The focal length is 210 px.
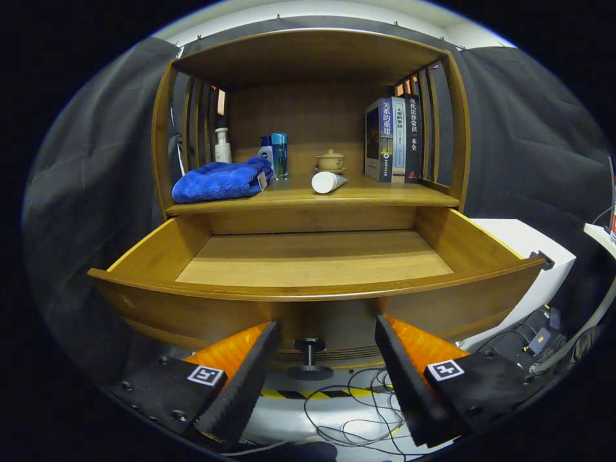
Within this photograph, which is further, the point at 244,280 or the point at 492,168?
the point at 492,168

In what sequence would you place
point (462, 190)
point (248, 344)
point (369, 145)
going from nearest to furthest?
point (248, 344)
point (462, 190)
point (369, 145)

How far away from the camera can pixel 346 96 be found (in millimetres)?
532

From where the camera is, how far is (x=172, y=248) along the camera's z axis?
0.333 metres

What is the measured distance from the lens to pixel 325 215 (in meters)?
0.455

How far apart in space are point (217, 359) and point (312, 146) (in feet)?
2.159

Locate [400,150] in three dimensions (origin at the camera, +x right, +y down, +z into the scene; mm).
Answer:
(214, -223, 431)

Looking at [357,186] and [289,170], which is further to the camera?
[289,170]

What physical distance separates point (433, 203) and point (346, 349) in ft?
0.985

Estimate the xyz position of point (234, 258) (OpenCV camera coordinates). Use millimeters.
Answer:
(-144, 59, 390)

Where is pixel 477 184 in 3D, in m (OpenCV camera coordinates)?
(0.952, -0.322, 0.877)

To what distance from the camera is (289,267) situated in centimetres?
35.5

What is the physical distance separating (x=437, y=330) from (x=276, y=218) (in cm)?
39.3

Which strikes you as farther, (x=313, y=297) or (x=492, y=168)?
(x=492, y=168)

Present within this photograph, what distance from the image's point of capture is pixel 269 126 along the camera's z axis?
0.588 metres

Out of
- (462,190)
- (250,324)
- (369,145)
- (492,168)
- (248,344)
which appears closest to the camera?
(248,344)

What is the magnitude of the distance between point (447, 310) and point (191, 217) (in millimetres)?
465

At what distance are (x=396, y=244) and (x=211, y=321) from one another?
0.376 meters

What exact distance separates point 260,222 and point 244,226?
0.042 m

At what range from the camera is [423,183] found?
0.440 metres

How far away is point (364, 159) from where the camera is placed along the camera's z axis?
62.7 centimetres

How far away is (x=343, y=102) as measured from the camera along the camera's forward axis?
542 millimetres

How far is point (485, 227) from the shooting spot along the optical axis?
0.542 m
